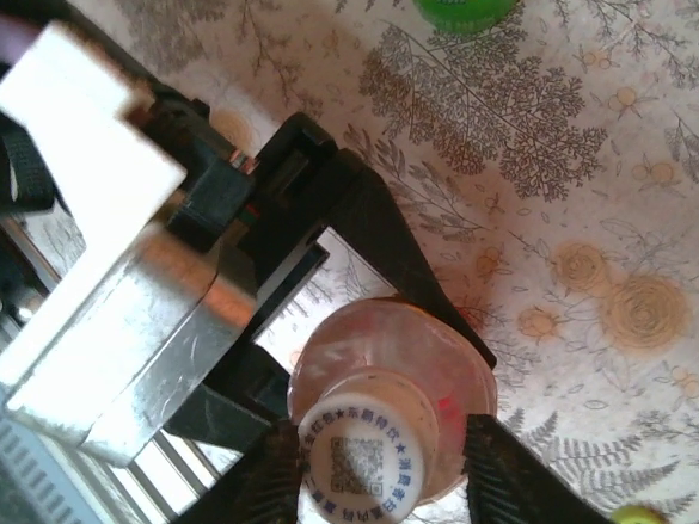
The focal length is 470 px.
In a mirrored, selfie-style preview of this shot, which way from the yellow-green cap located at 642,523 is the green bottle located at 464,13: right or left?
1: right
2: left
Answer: 1
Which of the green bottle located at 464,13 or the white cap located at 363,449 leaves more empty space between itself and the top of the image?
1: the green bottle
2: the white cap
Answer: 2
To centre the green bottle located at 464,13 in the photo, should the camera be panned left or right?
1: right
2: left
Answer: 1
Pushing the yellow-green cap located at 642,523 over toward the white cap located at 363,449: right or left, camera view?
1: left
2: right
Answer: 1
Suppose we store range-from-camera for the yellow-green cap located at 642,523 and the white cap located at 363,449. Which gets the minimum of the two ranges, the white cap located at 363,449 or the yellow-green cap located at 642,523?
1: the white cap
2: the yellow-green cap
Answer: 1
